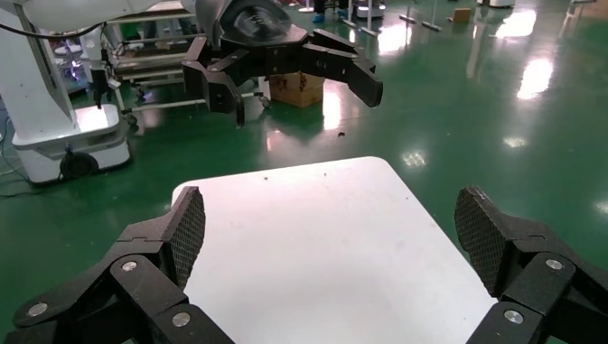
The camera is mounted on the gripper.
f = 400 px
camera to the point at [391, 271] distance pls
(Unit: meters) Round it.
0.69 m
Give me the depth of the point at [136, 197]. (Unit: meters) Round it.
1.78 m
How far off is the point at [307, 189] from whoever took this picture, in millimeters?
916 mm
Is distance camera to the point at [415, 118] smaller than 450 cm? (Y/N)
Y
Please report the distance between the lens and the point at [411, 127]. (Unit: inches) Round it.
89 in
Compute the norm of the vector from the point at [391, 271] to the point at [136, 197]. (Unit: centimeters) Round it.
142 cm
